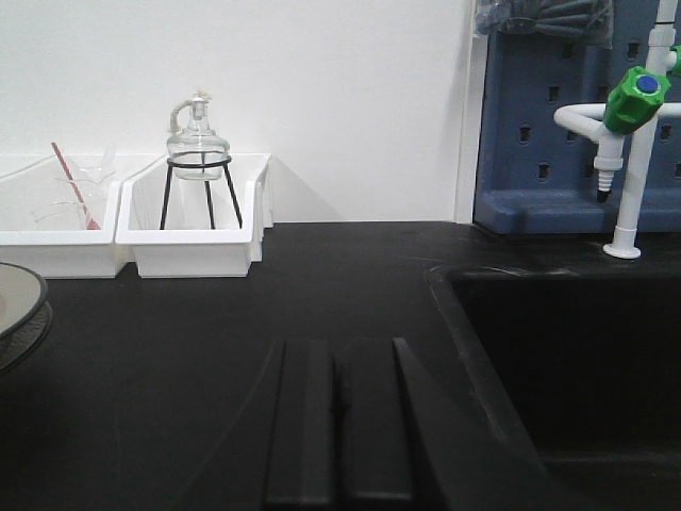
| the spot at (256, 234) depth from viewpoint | 65.3 cm |
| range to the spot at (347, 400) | 9.3 cm |
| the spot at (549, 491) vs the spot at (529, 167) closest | The spot at (549, 491) |
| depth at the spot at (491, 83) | 74.9 cm |
